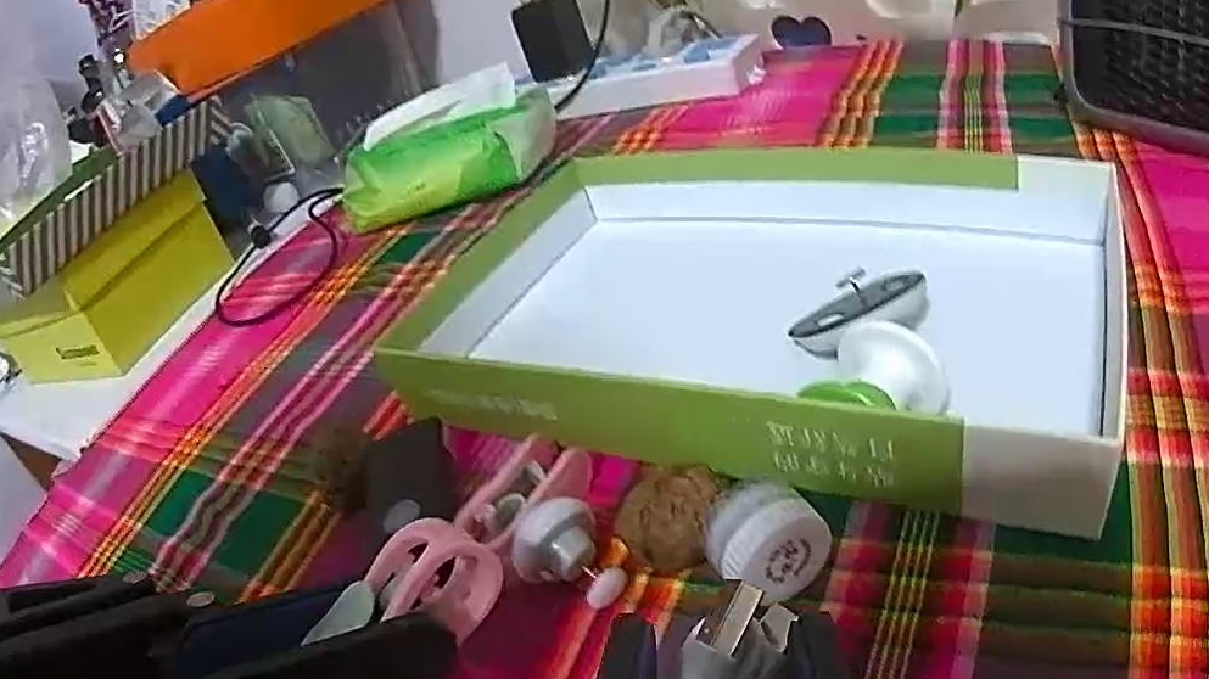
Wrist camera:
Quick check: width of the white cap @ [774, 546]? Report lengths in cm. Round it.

3 cm

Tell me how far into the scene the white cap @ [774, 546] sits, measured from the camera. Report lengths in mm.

169 mm

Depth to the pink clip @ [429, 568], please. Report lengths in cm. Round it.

15 cm

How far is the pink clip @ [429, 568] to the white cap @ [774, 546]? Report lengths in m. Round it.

0.08 m

